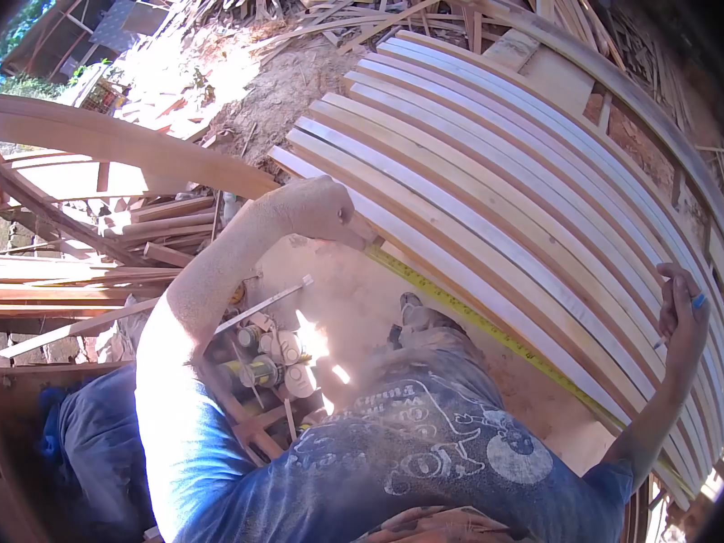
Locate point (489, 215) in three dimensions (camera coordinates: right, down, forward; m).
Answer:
(0.235, -0.105, 0.468)

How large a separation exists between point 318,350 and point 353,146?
3.683 feet

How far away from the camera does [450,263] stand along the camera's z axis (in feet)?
1.529

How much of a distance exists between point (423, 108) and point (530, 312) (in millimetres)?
470

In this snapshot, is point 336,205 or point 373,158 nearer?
point 336,205

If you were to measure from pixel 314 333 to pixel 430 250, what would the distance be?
1.101 meters

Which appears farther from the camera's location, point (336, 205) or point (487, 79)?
point (487, 79)

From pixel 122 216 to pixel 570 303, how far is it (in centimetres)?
208.6

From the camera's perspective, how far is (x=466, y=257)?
1.529 feet

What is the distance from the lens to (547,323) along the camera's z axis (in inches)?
15.98

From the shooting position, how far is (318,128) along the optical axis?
1.866ft

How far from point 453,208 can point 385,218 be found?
13.1cm

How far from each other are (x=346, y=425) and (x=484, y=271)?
13.55 inches

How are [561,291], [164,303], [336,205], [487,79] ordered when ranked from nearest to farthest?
[164,303], [336,205], [561,291], [487,79]

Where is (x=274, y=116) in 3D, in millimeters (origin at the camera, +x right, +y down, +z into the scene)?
(-581, -1055, 1604)

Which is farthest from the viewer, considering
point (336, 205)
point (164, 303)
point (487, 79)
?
point (487, 79)

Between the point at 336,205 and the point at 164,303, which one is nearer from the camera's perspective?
the point at 164,303

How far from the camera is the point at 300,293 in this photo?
1525 millimetres

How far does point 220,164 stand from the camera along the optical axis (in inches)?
54.29

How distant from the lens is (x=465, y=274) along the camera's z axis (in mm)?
454

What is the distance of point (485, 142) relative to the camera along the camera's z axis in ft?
1.613

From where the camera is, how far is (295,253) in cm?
153.3

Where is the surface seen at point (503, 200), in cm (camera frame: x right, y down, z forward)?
(26.7, -13.5, 46.5)
